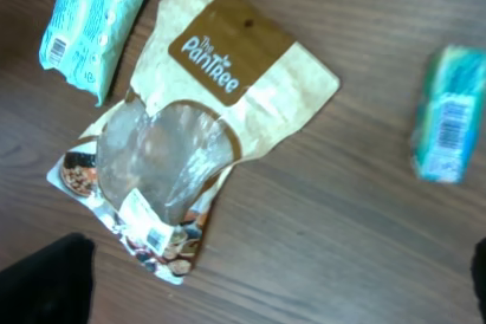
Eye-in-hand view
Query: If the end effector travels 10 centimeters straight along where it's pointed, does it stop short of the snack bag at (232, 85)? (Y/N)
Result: Y
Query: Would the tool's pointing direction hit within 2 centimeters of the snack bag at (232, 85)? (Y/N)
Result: N
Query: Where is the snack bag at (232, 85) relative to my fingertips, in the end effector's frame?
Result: left 4.3 centimeters, down 2.1 centimeters, forward 17.6 centimeters
